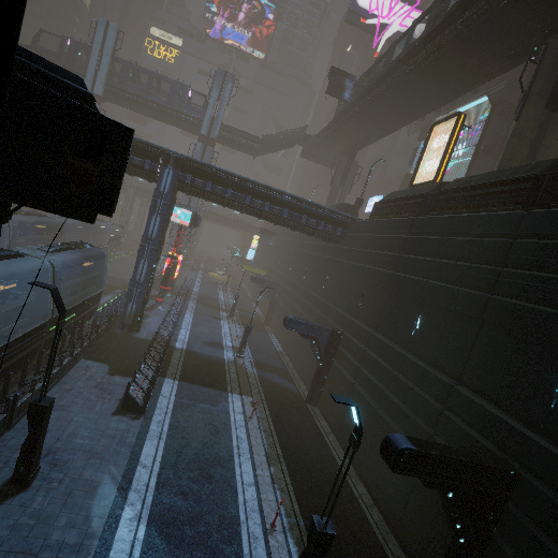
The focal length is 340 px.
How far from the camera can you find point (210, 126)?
43.6 m

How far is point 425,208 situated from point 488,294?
6.86 metres

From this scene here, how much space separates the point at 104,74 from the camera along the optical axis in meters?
40.7

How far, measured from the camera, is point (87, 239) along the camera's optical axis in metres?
38.6

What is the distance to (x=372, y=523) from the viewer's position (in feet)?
40.4

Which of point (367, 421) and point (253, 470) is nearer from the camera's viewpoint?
point (253, 470)

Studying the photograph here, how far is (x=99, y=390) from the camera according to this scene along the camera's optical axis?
48.7 feet

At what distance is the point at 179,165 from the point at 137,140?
284 centimetres

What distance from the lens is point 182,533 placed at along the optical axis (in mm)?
9228

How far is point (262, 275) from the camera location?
4952cm

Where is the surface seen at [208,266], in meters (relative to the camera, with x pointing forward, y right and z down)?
(78.35, -16.26, -2.72)

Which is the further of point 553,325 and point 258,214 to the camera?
point 258,214

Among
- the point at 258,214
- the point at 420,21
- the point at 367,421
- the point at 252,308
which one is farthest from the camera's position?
the point at 252,308

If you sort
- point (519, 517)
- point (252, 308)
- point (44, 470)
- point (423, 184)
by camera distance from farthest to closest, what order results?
point (252, 308)
point (423, 184)
point (44, 470)
point (519, 517)

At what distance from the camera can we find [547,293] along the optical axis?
380 inches

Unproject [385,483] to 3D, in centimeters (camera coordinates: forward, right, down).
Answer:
(1345, 422, 814)

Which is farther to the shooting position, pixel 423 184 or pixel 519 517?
pixel 423 184

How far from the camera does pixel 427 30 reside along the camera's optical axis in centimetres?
2379

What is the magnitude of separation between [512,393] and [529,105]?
13.9m

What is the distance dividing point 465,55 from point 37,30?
99.5m

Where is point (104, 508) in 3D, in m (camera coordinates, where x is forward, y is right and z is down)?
(9.18, -4.92, 6.46)

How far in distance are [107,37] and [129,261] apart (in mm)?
30764

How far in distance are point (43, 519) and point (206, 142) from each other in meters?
42.6
